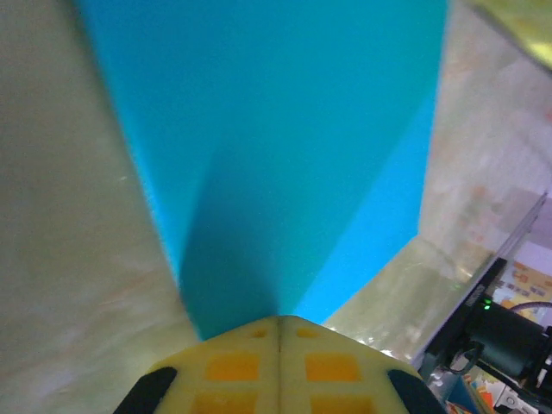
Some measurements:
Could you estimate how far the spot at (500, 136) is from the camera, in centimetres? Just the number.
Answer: 19.5
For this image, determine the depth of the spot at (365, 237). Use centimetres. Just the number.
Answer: 11.6
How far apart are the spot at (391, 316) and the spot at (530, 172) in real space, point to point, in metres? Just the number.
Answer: 0.263
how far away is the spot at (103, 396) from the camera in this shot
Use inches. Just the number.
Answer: 2.5
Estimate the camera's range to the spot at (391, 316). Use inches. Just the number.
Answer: 7.1
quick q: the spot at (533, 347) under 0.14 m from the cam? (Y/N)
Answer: N
